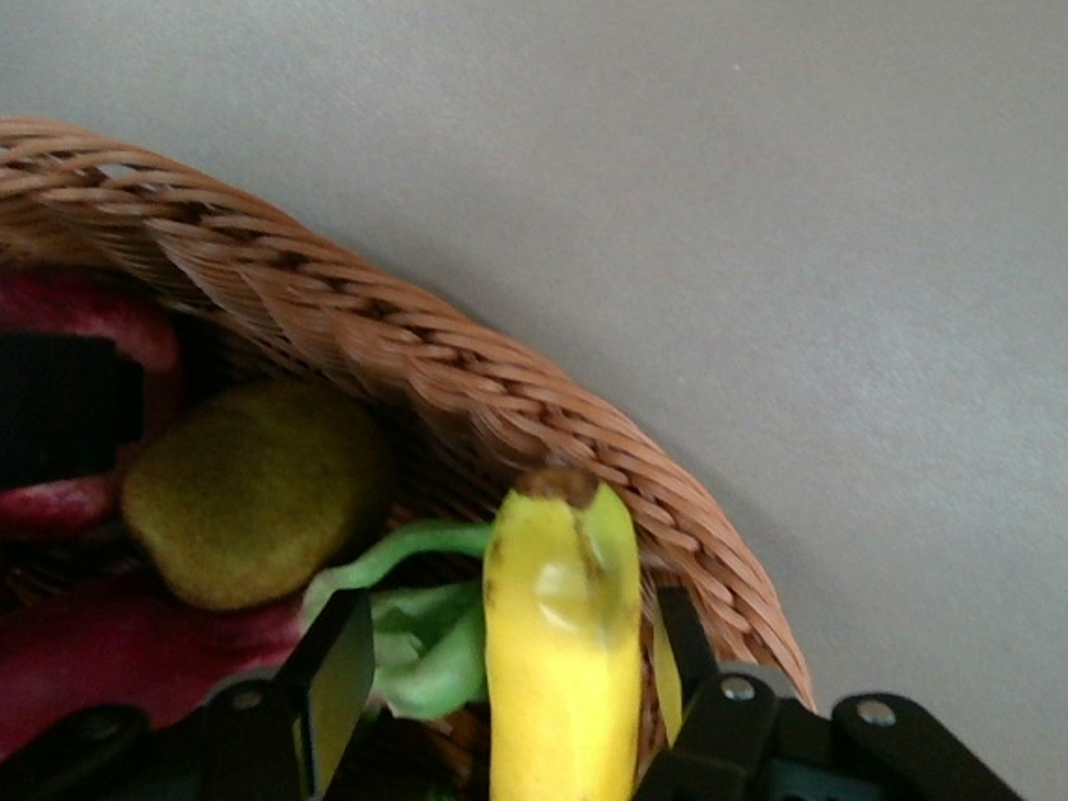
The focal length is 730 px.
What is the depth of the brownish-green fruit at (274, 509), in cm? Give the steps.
Actual span: about 5.5 cm
Edges: (203, 404), (316, 571)
Apparent span = sqrt((316 - 203)^2 + (571 - 404)^2) = 202 px
Distance = focal length * actual span / apparent span = 730 * 5.5 / 202 = 19.9 cm
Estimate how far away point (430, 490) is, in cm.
22.7
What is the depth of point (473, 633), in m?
0.188
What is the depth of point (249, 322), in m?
0.219
